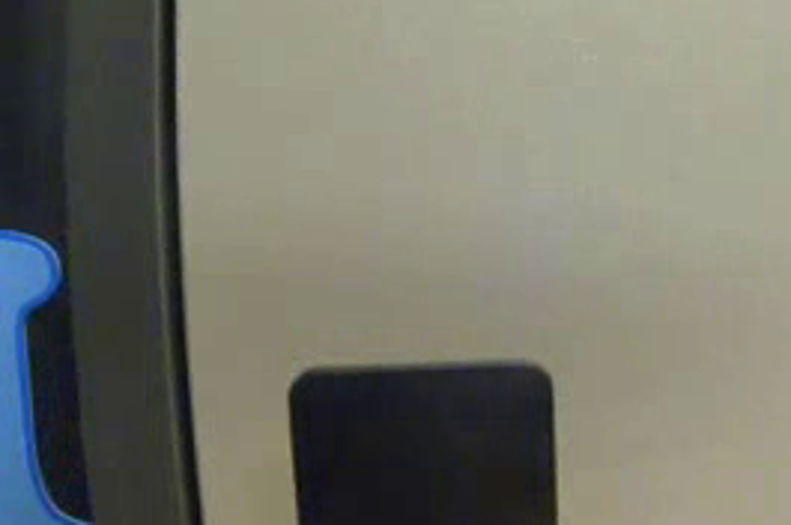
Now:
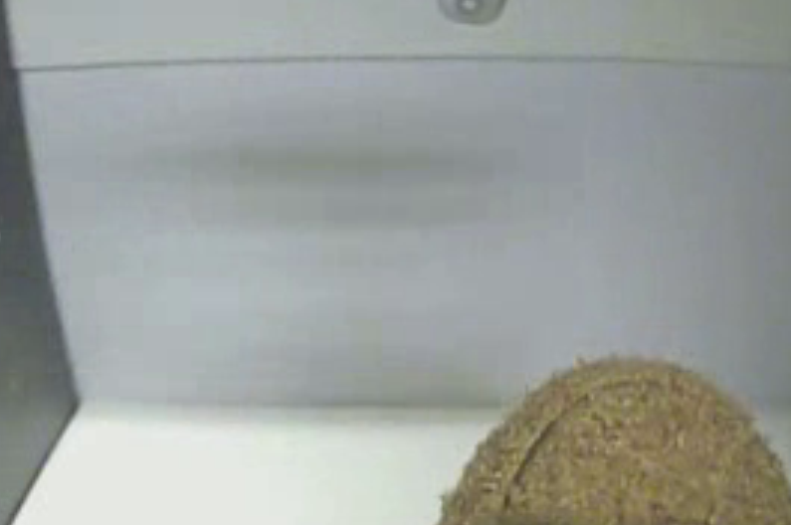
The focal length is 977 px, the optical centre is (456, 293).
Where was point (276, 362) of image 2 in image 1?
out of view
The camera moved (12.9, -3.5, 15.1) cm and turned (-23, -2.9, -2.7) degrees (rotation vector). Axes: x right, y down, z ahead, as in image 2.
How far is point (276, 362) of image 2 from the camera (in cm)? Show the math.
Same point in image 1: out of view, so can't triangulate
Depth by eye ≈ 37.3 cm
